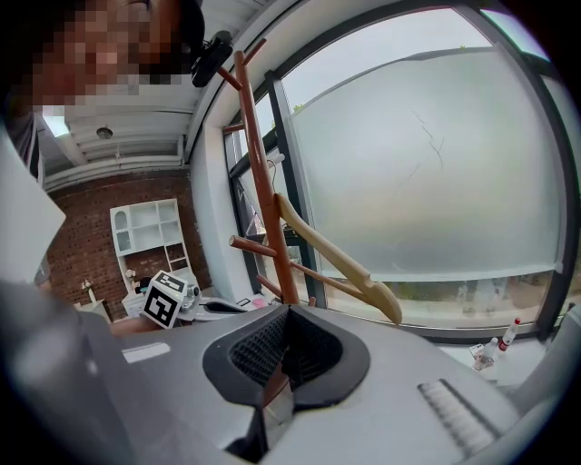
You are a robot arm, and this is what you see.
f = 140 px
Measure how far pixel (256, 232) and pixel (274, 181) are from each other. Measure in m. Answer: 0.718 m
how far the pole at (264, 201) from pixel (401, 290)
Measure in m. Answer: 0.925 m
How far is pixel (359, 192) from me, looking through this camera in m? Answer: 0.717 m
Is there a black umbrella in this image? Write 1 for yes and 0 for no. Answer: 0
